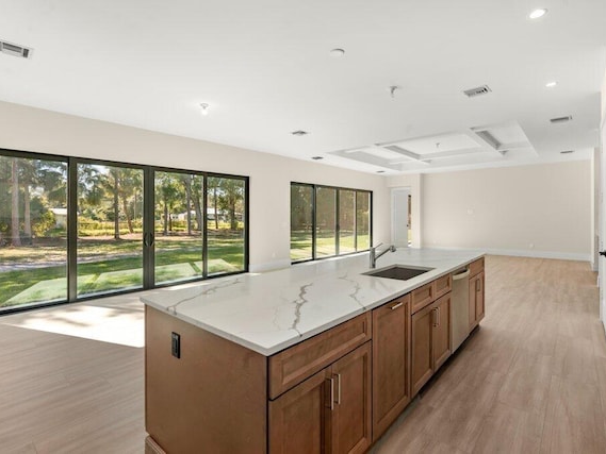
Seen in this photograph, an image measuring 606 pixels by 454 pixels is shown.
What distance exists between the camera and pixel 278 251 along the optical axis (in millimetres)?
7523

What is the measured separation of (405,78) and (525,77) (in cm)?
124

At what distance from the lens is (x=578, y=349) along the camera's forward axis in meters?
3.03

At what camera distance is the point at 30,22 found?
2.41 metres

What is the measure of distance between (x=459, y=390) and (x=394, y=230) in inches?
378

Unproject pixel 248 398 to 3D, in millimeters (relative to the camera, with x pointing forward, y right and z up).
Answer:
(1145, -190, -601)

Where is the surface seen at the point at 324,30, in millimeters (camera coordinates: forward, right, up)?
(2526, 165, 1526)

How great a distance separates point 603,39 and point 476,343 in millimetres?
2830

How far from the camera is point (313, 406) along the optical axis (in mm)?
1274

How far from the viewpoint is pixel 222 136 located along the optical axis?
5.79m

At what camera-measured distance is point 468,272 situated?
290cm

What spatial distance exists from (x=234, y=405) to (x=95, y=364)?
222 centimetres

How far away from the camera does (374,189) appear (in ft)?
35.4

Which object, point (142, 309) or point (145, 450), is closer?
point (145, 450)

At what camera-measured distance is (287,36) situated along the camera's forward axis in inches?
103

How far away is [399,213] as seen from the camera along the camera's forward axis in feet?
38.0

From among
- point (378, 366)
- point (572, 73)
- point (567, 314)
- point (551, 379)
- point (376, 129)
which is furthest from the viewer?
point (376, 129)

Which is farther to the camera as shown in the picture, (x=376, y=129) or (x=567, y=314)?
(x=376, y=129)

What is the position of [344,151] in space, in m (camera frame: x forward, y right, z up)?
(7.41, 0.94, 1.72)

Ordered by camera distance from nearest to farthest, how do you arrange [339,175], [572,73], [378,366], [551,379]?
[378,366]
[551,379]
[572,73]
[339,175]

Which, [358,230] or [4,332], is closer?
[4,332]

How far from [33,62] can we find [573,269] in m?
9.77

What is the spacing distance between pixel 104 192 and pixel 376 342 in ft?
15.8
